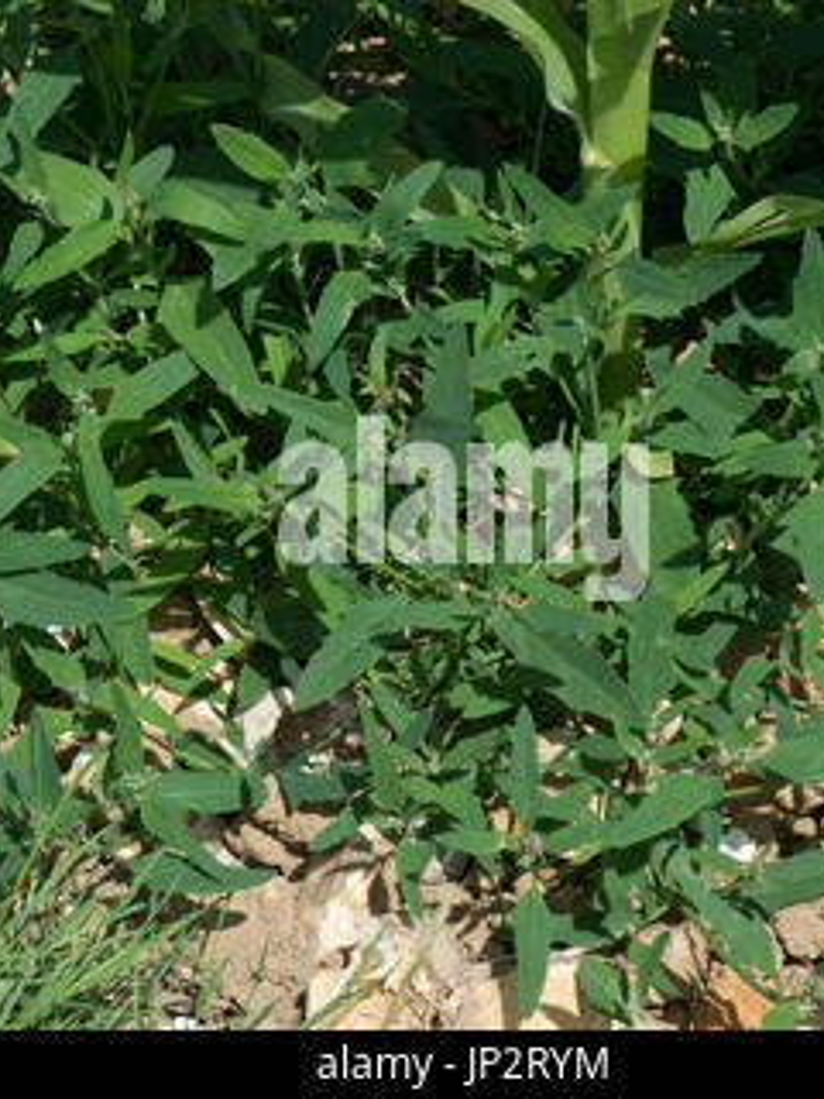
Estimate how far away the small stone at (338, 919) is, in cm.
116.9
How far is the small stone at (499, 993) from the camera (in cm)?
114.1
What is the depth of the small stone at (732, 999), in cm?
113.6
